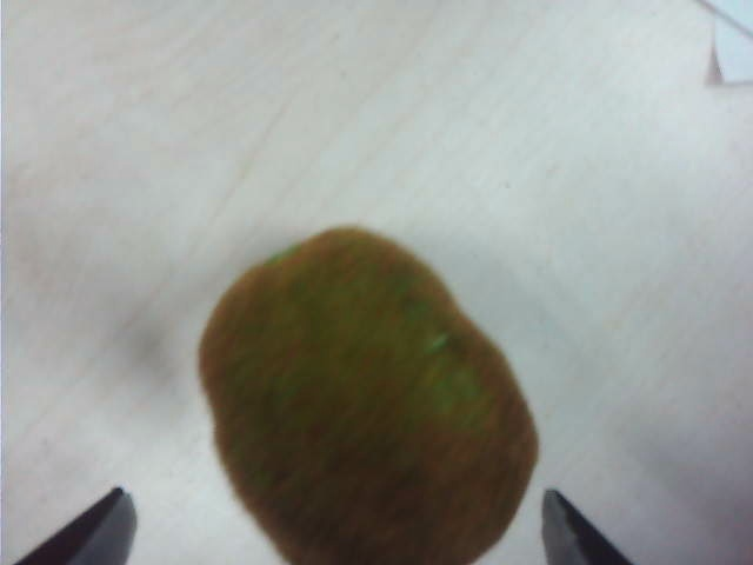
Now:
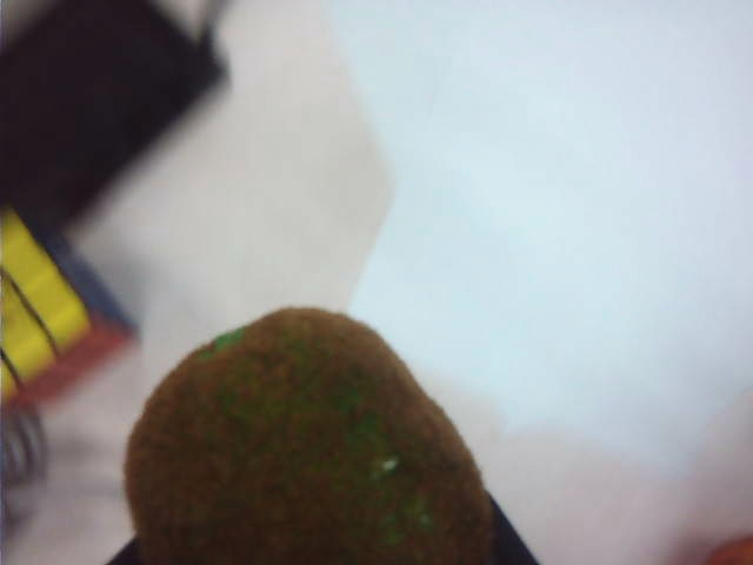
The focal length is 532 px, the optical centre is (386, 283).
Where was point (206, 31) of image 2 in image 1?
out of view
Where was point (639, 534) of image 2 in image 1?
out of view
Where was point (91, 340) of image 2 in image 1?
out of view
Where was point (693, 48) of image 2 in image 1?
out of view
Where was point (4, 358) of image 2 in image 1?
out of view
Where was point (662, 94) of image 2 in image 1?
out of view
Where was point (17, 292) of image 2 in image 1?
out of view
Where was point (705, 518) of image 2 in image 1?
out of view
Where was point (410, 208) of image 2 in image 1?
out of view
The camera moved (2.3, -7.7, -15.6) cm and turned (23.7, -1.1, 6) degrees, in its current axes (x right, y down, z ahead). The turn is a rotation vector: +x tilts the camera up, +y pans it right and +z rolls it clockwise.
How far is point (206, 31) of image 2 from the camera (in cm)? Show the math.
Same point in image 1: out of view, so can't triangulate
Estimated depth ≈ 31.4 cm
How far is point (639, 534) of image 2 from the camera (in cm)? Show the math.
Same point in image 1: out of view, so can't triangulate
Estimated depth ≈ 29.7 cm
